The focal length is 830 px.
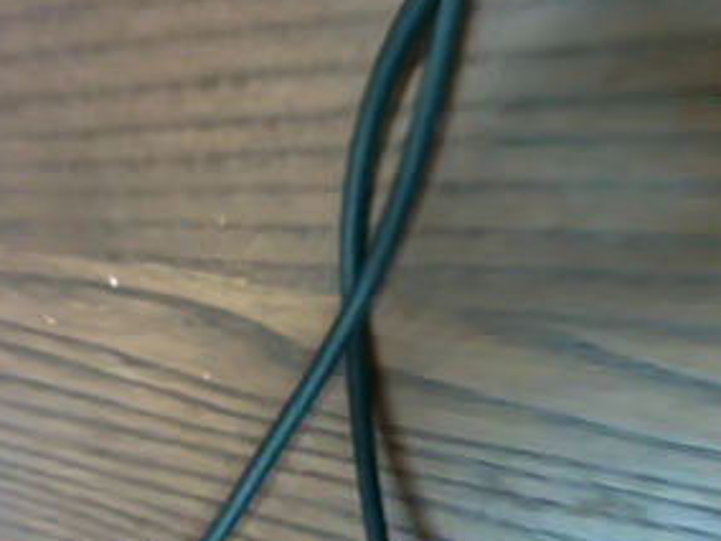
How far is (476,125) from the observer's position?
0.428 feet

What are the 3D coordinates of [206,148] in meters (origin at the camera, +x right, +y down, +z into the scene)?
(-0.026, -0.022, 0.154)

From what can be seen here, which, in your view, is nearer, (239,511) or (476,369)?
(476,369)

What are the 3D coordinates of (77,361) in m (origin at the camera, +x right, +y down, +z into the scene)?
(-0.056, 0.019, 0.179)

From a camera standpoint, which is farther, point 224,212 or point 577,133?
point 224,212

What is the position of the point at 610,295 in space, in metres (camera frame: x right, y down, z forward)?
(0.040, 0.004, 0.126)

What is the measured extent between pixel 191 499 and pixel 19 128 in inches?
3.15

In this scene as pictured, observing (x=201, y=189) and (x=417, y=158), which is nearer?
(x=417, y=158)

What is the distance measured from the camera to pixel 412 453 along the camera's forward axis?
14.8 cm

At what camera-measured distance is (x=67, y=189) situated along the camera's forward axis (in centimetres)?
17.0

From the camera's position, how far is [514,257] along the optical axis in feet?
0.433

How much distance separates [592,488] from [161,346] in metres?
0.087

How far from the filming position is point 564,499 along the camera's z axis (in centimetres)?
13.6

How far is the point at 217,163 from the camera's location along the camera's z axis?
6.06 inches

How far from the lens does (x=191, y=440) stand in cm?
17.0

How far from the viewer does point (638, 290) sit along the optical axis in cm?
12.4

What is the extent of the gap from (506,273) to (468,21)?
0.131ft

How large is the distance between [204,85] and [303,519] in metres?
0.083

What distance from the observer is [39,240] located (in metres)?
0.176

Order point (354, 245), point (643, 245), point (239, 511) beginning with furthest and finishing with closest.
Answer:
point (239, 511) → point (354, 245) → point (643, 245)

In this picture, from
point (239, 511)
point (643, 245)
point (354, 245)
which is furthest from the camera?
point (239, 511)

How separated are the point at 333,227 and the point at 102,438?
0.239 ft

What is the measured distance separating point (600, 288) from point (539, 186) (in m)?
0.019
